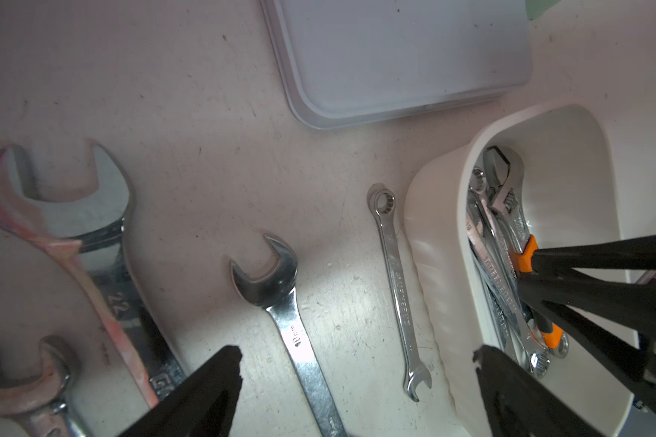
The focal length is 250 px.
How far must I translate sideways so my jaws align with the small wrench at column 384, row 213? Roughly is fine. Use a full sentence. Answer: Relative to the jaws, the side-to-side position of the small wrench at column 384, row 213 is 2cm right.
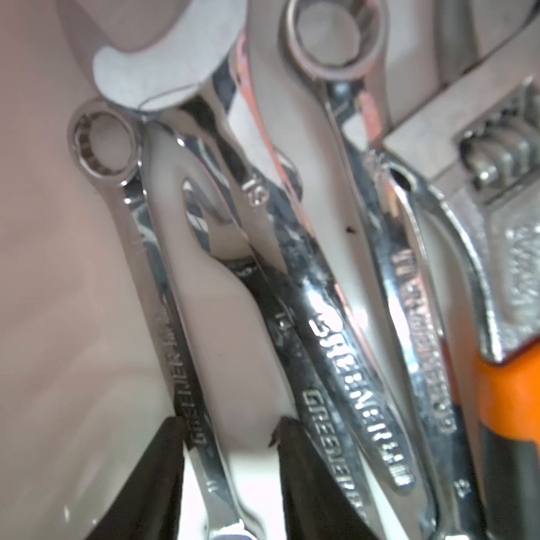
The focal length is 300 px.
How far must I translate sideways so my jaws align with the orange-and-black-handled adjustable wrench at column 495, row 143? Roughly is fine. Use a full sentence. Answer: Relative to the jaws, the side-to-side position of the orange-and-black-handled adjustable wrench at column 495, row 143 is 5cm right.
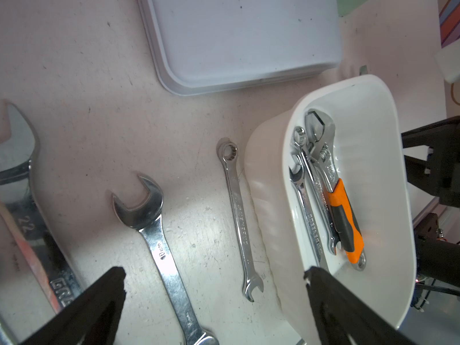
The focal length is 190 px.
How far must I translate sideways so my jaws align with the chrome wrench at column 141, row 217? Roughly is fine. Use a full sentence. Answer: Relative to the jaws, the side-to-side position of the chrome wrench at column 141, row 217 is 6cm left.
